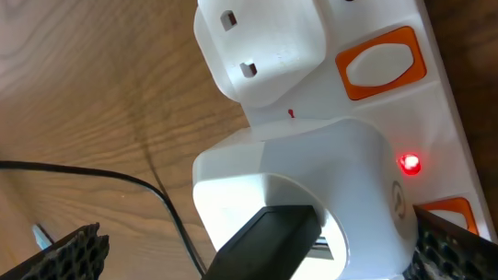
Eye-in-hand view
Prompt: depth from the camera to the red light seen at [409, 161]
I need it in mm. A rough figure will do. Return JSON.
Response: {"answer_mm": 92}

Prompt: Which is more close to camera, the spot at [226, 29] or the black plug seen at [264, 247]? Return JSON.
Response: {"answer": "black plug seen at [264, 247]"}

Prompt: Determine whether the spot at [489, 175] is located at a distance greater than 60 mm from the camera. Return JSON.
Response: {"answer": true}

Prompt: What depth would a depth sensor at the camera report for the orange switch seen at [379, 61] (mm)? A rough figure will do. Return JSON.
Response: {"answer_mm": 85}

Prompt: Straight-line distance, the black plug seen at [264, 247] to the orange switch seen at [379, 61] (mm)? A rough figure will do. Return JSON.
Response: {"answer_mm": 60}

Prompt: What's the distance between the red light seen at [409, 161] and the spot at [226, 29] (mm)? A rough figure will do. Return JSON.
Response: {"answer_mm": 73}

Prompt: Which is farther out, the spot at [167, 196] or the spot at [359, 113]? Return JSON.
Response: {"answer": "spot at [167, 196]"}

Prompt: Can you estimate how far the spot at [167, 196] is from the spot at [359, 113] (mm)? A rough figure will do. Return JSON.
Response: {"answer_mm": 174}

